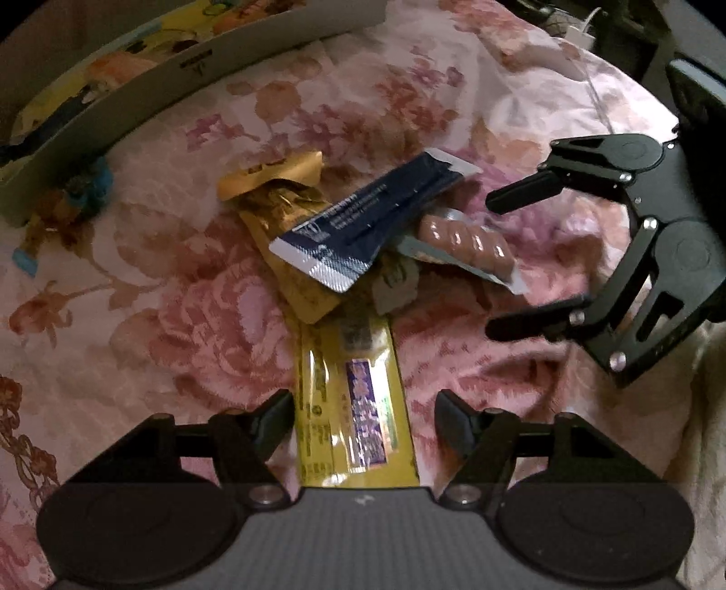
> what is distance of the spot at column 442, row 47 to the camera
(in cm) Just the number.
23.8
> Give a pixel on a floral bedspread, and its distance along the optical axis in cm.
column 182, row 318, 16.7 cm
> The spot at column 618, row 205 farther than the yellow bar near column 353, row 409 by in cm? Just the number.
8.4
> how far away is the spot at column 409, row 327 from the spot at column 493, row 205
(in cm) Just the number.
10.5
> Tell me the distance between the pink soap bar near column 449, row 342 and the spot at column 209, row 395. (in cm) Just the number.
not in frame
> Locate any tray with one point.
column 150, row 95
